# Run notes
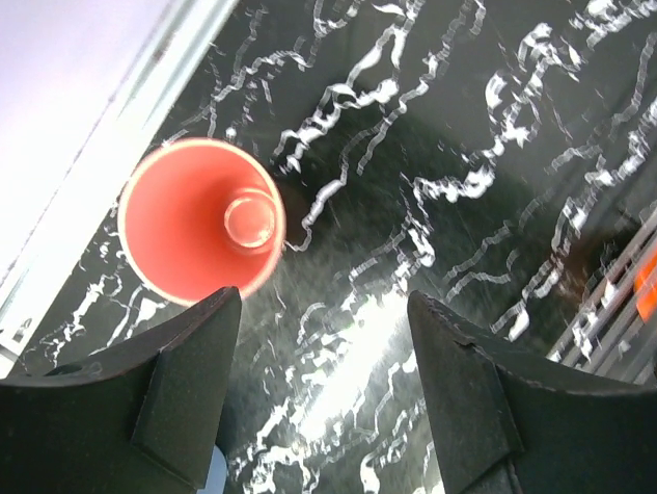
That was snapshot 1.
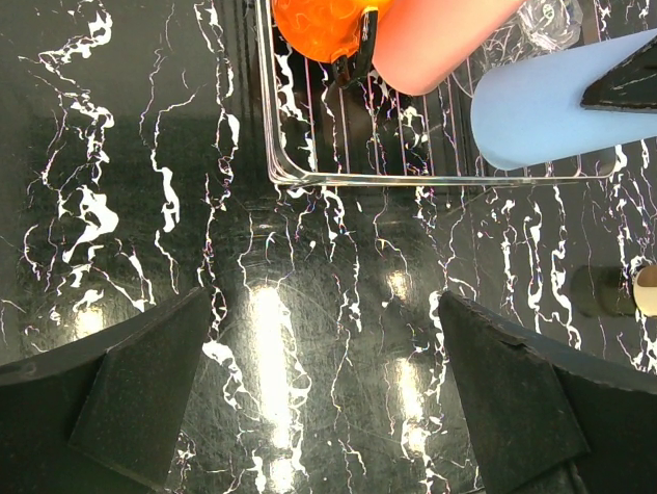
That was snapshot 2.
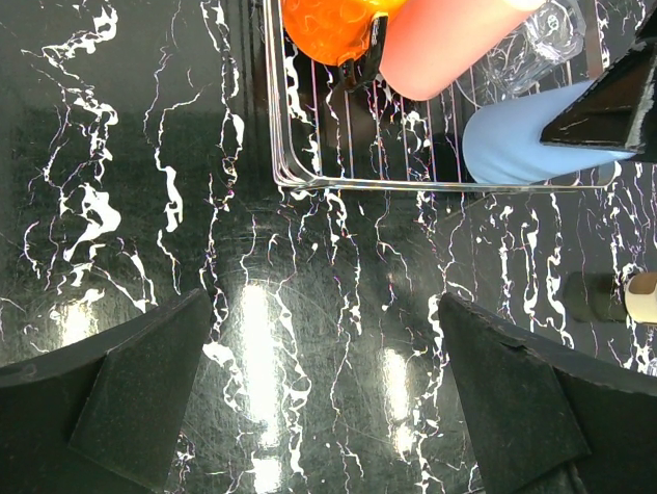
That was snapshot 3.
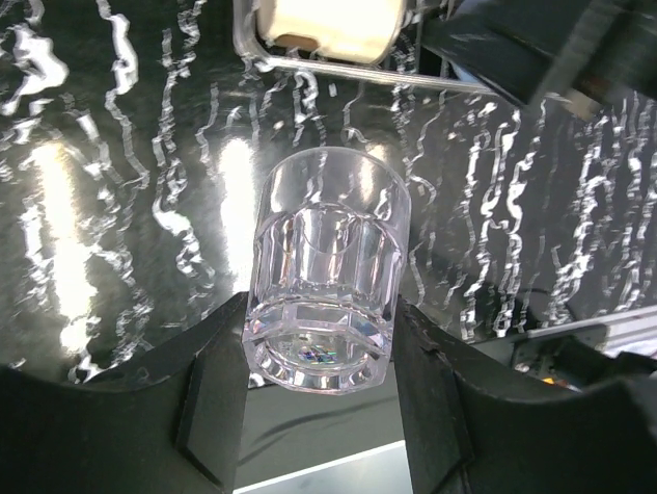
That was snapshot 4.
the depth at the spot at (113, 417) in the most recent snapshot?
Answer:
Roughly 49mm
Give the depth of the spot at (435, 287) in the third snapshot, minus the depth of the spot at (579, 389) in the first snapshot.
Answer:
349mm
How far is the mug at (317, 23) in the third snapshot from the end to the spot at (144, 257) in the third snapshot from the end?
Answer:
Roughly 226mm
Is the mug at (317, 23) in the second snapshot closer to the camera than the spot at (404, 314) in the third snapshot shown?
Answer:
Yes
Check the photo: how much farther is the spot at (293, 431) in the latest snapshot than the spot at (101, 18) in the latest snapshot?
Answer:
Roughly 162mm
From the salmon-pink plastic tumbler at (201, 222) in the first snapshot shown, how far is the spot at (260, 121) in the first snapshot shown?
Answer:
Roughly 102mm
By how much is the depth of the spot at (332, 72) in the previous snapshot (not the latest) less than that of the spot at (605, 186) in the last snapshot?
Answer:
158mm
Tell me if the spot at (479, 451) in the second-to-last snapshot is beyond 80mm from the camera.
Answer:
Yes
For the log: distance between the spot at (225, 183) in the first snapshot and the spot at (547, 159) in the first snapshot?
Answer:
Roughly 261mm
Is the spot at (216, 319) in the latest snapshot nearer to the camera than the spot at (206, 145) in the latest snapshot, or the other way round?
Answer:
The spot at (216, 319) in the latest snapshot
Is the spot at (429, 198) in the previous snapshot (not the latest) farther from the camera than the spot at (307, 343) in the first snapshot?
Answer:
Yes
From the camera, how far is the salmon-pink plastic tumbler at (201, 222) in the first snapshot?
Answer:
Roughly 293mm
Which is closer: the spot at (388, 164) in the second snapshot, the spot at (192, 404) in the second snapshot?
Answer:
The spot at (192, 404) in the second snapshot
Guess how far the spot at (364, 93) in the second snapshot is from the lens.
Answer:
Roughly 400mm
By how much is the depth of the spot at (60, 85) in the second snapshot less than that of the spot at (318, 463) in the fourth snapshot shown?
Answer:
166mm
